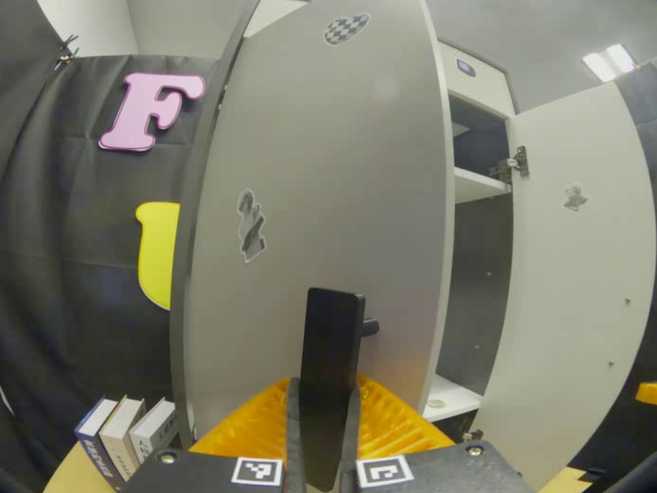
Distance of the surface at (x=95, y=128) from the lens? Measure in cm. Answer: 63.0 cm
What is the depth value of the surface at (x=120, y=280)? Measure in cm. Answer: 60.8 cm
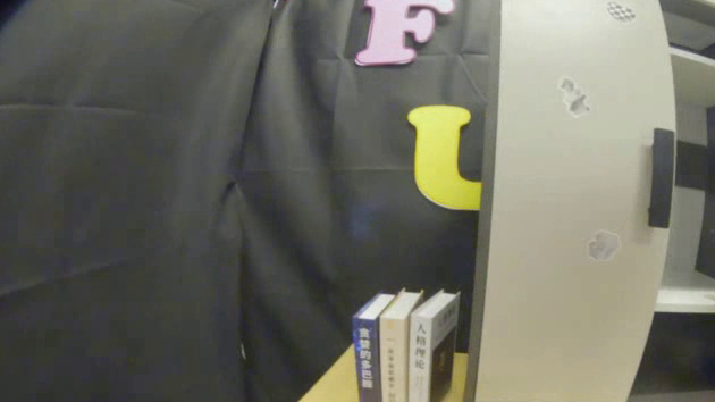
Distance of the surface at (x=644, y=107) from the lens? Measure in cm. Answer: 38.2 cm
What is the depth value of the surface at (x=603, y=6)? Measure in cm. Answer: 39.9 cm
